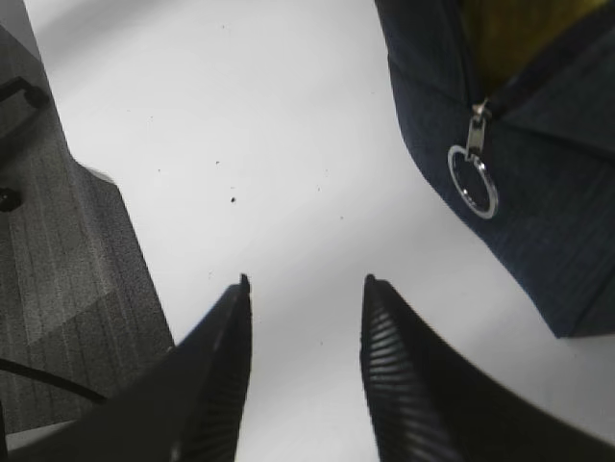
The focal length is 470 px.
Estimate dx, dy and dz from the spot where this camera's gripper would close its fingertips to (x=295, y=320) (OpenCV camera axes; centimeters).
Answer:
(-0.6, 3.0, 12.1)

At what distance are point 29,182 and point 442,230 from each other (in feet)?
5.597

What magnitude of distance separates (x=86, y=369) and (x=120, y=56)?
1.028 meters

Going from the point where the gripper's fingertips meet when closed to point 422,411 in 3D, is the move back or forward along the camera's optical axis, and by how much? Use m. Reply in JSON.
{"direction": "back", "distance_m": 0.052}

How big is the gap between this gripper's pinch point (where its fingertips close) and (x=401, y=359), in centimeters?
4.2

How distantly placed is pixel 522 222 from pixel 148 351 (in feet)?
3.745

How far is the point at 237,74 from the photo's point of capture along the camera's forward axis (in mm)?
347

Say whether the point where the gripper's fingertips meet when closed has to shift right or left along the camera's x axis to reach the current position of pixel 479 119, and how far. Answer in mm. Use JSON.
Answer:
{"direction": "right", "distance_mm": 55}

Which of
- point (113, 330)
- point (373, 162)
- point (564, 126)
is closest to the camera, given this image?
point (564, 126)

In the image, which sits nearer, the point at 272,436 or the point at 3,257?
the point at 272,436

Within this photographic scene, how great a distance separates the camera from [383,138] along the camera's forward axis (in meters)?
0.279

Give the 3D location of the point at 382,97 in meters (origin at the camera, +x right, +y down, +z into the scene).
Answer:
(0.045, -0.072, 0.294)

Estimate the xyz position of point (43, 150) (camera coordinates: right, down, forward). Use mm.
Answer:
(-929, -219, 1662)

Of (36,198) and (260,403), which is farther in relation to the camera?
(36,198)

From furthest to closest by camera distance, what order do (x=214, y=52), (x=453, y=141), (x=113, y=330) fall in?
(x=113, y=330), (x=214, y=52), (x=453, y=141)

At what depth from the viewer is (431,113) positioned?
0.625ft

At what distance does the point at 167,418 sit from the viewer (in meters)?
0.065

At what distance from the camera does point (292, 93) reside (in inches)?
12.59

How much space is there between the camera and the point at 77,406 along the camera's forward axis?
1187 millimetres

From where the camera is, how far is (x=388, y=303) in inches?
4.02

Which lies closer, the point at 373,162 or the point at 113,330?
the point at 373,162

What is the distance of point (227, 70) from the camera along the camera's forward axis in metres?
0.352

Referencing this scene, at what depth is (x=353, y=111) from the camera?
296 mm

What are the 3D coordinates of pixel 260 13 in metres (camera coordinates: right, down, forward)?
(-0.038, -0.156, 0.372)

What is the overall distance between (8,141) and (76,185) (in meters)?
0.472

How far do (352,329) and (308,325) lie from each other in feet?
0.074

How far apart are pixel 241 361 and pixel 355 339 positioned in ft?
0.440
